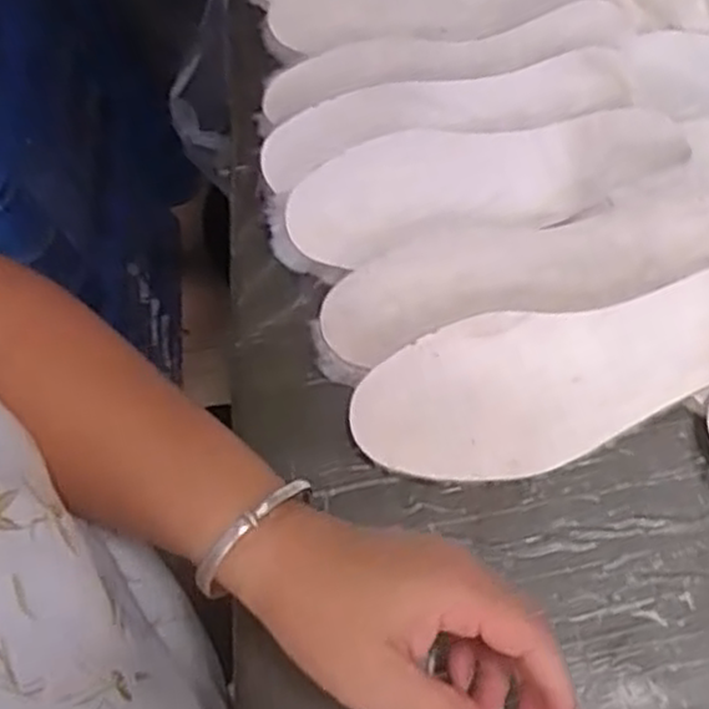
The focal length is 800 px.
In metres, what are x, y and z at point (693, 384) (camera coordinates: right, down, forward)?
(0.194, 0.017, 0.436)

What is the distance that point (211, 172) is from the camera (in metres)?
0.84

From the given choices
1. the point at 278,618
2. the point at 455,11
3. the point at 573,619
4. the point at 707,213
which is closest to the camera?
the point at 278,618

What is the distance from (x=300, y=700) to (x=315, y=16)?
1.455ft

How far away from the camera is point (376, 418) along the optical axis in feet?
1.47

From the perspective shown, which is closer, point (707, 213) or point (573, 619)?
point (573, 619)

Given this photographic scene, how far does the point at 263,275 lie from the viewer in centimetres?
52.7

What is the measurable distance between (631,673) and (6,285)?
34.6 centimetres

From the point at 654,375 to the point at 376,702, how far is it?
0.23 m

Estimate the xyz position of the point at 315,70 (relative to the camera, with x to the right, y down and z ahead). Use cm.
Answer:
(-2.7, -20.5, 56.3)

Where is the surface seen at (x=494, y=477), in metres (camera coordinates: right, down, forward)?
(0.077, 0.065, 0.438)

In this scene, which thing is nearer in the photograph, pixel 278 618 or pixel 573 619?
pixel 278 618

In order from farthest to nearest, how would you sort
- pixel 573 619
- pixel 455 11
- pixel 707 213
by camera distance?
pixel 455 11, pixel 707 213, pixel 573 619

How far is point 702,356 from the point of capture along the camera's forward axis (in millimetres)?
438

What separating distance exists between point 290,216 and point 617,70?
0.820 ft

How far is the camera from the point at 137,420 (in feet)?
1.22

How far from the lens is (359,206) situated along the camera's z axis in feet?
1.65

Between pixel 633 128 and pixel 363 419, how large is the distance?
0.26 metres

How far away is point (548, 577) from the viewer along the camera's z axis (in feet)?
1.40

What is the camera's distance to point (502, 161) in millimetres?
513

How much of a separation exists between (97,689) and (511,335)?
260mm

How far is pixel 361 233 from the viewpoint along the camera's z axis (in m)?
0.50
